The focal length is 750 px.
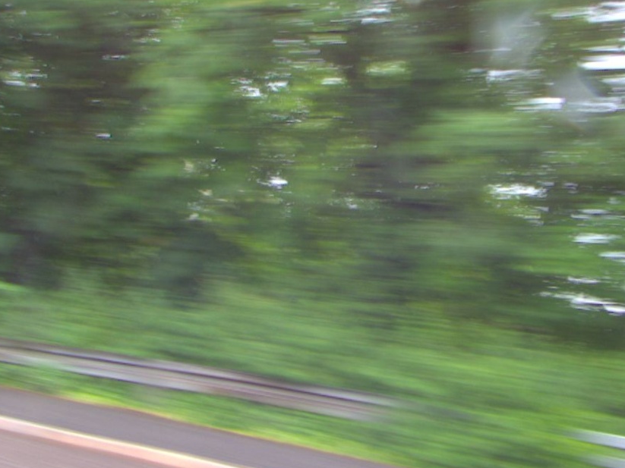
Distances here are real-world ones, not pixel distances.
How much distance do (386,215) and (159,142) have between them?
3.37 metres

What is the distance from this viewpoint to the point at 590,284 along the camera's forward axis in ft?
25.3

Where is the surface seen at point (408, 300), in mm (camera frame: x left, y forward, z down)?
(-1426, 11069, 958)

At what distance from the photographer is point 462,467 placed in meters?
6.73

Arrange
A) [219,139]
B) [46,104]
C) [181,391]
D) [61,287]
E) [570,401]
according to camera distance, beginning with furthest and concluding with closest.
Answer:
[61,287] → [46,104] → [219,139] → [181,391] → [570,401]

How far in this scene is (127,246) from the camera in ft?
44.2

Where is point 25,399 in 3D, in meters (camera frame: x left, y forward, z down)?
(3.33, 8.59, 1.85)

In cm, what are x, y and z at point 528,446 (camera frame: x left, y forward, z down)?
(-196, 662, 185)

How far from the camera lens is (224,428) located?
7894mm

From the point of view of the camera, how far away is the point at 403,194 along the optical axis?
10901 millimetres

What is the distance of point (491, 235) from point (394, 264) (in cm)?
217

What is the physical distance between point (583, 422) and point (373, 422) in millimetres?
2044

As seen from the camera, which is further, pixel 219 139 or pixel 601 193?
pixel 219 139

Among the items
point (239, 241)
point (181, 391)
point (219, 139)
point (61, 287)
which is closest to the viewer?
point (181, 391)

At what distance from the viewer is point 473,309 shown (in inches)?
431

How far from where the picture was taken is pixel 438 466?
6.85 m

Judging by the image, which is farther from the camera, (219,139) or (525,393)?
(219,139)

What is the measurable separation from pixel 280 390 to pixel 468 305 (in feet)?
8.64

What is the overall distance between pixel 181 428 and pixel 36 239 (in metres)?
8.07

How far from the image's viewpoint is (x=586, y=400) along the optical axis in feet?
22.4

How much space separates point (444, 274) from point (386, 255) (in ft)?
2.91

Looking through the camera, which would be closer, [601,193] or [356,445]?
[356,445]

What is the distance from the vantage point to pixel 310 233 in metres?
12.5
